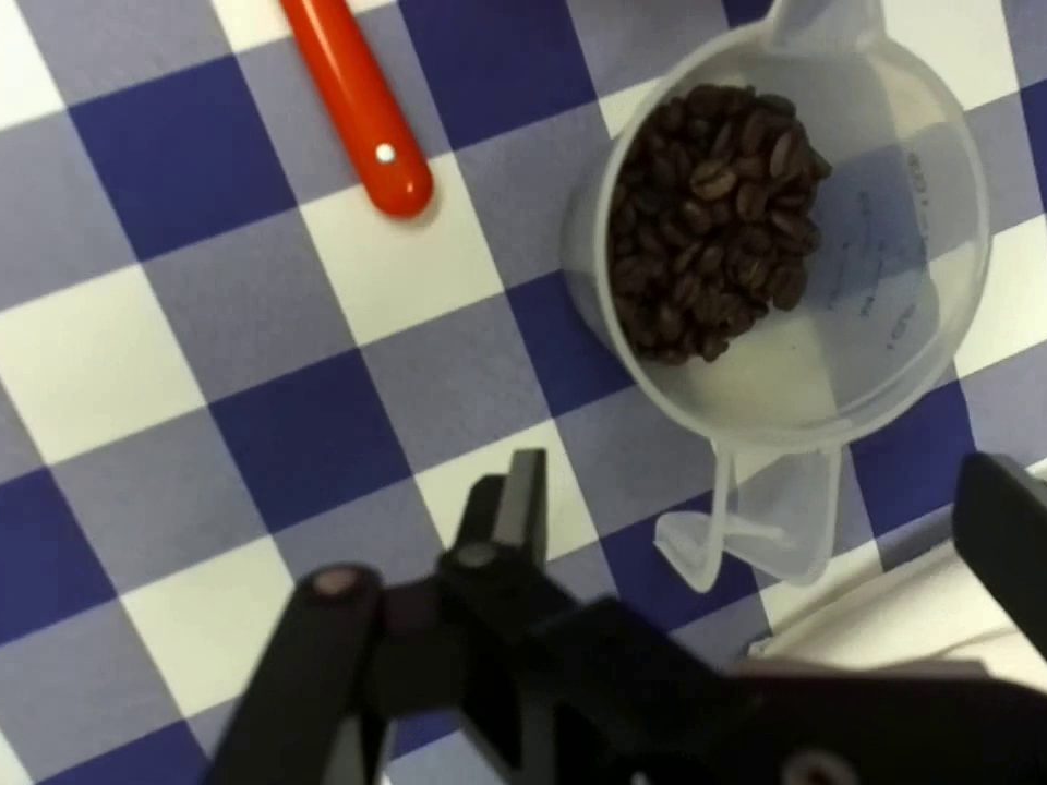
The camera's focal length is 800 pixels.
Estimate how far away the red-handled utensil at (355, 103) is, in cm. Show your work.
Real size ≈ 1.8 cm
Edges: (329, 117), (390, 87)
Apparent size = √((390 - 329)² + (117 - 87)²) = 68 px
Depth = focal length · real size / apparent size = 800 · 1.8 / 68 = 21.2 cm
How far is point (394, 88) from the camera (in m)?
0.22
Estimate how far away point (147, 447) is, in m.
0.22
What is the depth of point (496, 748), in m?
0.11
